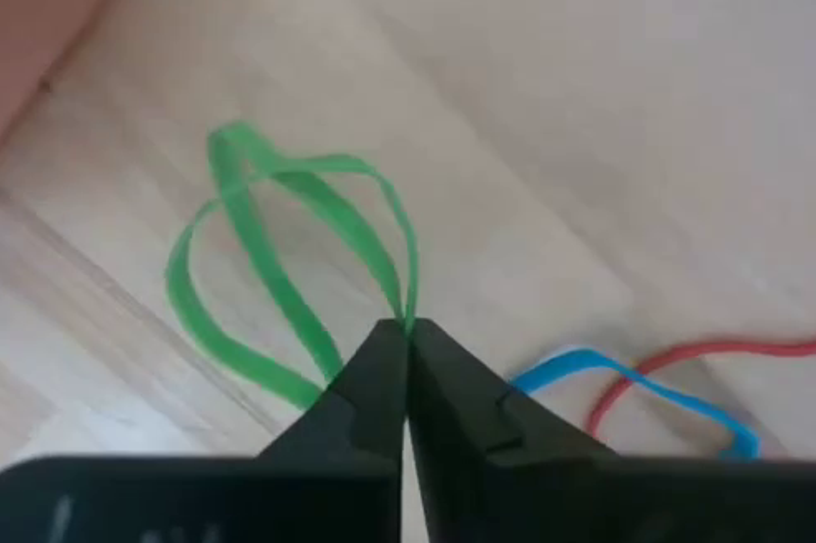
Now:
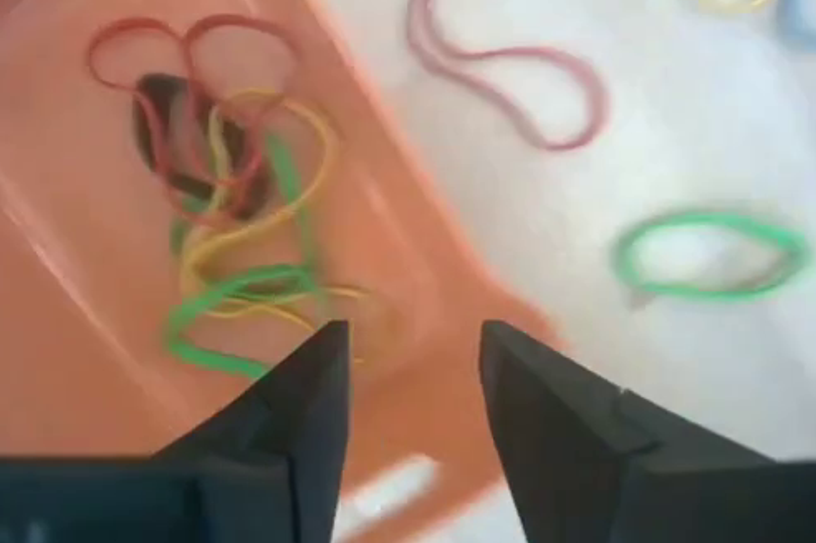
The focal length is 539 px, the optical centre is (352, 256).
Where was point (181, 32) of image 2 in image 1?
out of view
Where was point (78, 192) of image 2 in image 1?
out of view
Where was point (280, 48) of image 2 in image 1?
out of view
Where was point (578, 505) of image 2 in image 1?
on the gripper
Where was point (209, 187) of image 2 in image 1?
out of view
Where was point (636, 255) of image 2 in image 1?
out of view
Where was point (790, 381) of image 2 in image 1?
out of view
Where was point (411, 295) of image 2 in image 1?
out of view
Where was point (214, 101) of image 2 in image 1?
out of view
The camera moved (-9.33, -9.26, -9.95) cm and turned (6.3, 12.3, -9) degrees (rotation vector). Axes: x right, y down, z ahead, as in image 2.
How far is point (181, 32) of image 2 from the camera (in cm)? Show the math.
Match in image 1: out of view, so can't triangulate
Estimated depth ≈ 18.0 cm
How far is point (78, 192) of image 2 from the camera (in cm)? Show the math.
Match in image 1: out of view, so can't triangulate
Estimated depth ≈ 18.9 cm
